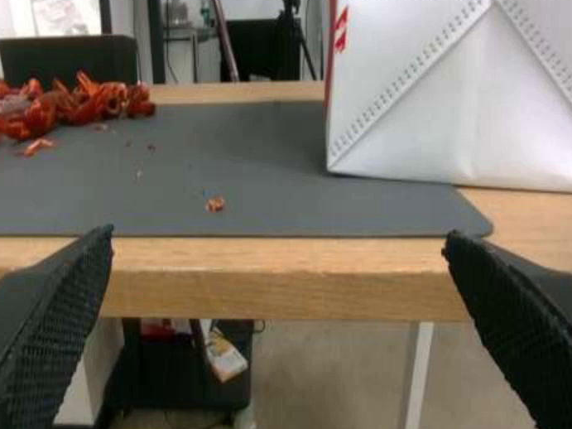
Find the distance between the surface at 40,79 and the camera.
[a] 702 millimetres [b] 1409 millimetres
[a] 702 millimetres
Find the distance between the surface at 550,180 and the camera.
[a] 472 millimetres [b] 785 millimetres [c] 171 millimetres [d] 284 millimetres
[d] 284 millimetres
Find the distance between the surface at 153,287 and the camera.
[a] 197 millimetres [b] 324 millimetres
[a] 197 millimetres
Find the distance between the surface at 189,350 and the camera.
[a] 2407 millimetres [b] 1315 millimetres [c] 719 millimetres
[b] 1315 millimetres
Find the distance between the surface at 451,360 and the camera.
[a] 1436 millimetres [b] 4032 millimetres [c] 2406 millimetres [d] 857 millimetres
[a] 1436 millimetres
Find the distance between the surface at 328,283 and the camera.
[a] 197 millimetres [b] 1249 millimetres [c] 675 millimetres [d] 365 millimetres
[a] 197 millimetres
